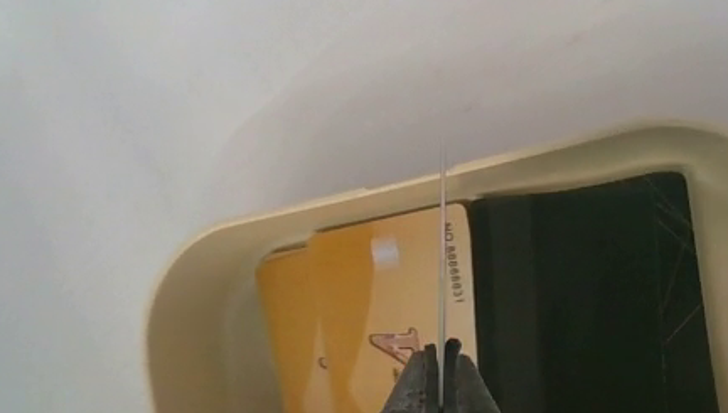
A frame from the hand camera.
Prompt: If I'm looking through this camera, how far away is the surface at 226,319? Use centimeters.
Response: 24.3

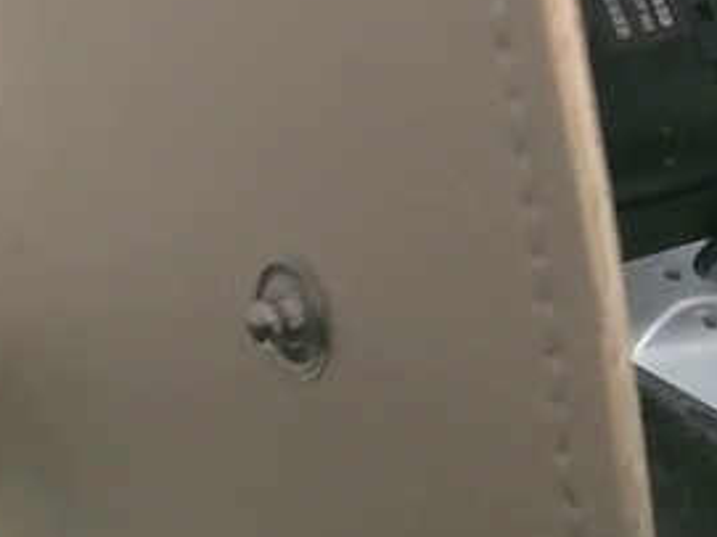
Prompt: If I'm looking through this camera, how far away is the surface at 223,154? Use centimeters.
Response: 9.7

